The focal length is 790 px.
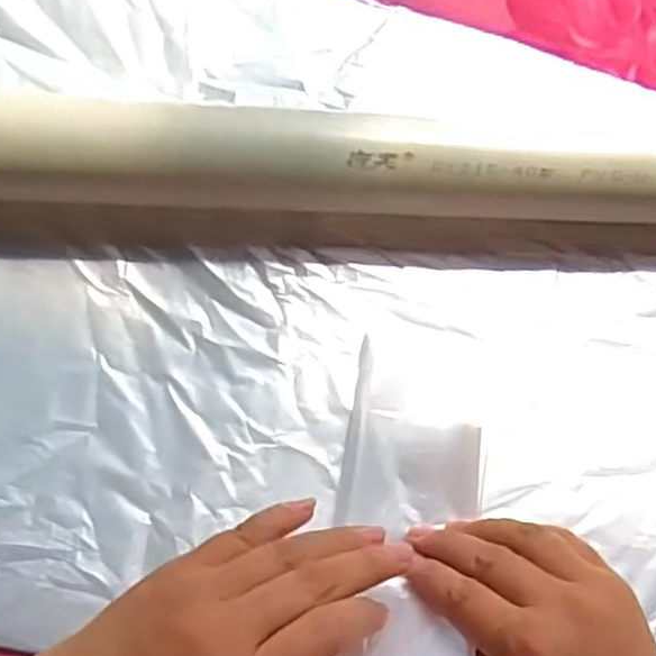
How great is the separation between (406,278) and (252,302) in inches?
2.70

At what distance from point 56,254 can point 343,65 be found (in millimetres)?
148

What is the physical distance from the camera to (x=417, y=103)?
38.2 cm

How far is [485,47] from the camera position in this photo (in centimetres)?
39.0

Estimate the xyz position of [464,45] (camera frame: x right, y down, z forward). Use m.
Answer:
(0.065, -0.121, 0.390)

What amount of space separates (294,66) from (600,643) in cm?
27.6

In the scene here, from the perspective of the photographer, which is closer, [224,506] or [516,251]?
[224,506]

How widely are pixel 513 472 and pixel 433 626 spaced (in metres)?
0.08

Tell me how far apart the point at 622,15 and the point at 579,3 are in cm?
2.2

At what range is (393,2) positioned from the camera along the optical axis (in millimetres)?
394

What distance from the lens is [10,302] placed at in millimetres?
356

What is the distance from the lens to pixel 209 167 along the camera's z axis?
13.53 inches

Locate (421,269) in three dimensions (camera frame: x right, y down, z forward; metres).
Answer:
(0.044, -0.023, 0.366)

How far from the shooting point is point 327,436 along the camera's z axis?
1.125ft

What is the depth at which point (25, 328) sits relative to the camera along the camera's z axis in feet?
1.16

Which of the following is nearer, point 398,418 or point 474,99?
point 398,418

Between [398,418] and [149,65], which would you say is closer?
[398,418]

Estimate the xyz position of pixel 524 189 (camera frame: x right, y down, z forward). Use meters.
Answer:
(0.083, -0.054, 0.339)

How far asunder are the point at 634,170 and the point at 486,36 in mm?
100

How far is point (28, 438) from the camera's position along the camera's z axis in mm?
341

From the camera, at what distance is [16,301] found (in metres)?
0.36
